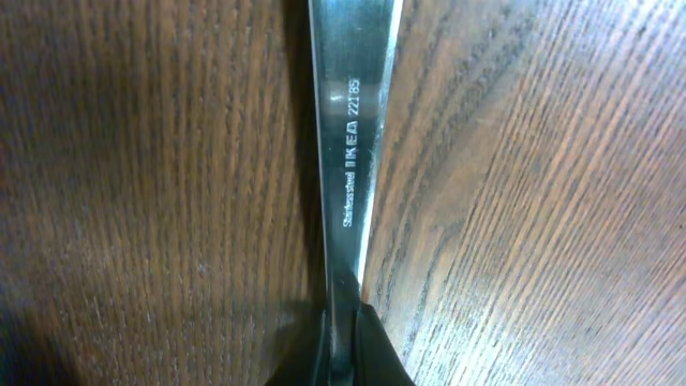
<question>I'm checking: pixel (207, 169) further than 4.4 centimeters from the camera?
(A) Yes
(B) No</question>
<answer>A</answer>
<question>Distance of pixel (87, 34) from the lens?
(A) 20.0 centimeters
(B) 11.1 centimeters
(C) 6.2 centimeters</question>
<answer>C</answer>
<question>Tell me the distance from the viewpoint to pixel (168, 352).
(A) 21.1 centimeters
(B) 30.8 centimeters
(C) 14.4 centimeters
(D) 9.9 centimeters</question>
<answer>D</answer>
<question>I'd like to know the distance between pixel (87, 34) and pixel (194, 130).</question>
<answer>2.4 centimeters.</answer>
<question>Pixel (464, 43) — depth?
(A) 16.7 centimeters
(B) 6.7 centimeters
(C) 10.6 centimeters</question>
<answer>B</answer>
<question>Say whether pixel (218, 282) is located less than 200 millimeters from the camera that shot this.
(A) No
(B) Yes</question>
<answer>B</answer>
